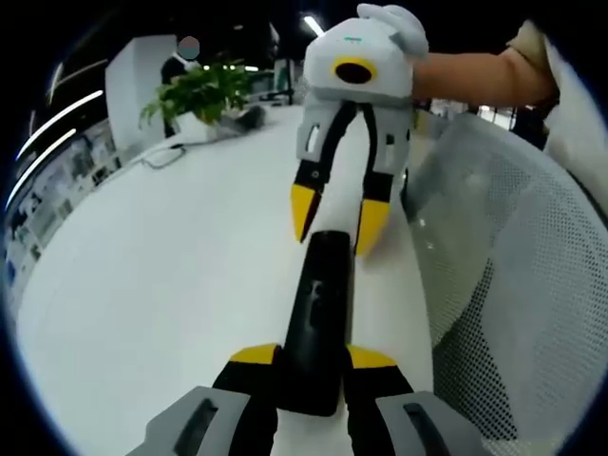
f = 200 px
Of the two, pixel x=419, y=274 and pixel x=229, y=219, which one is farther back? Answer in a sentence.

Of pixel x=419, y=274 and pixel x=229, y=219, the one sitting further away is pixel x=229, y=219.

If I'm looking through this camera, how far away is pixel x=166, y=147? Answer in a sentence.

The picture puts pixel x=166, y=147 at a depth of 63.5 centimeters.

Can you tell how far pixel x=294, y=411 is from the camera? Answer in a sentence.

Pixel x=294, y=411 appears at a camera distance of 8.3 centimeters.

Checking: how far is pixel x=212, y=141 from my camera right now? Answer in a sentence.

Seen from the camera, pixel x=212, y=141 lies at a depth of 55.2 centimeters.

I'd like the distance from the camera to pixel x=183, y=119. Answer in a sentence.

The range from the camera to pixel x=183, y=119 is 47.3 centimeters.

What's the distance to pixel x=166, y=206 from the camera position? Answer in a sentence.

Pixel x=166, y=206 has a depth from the camera of 26.6 centimeters.

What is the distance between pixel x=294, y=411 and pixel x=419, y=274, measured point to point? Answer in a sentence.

The distance of pixel x=294, y=411 from pixel x=419, y=274 is about 15.4 centimeters.

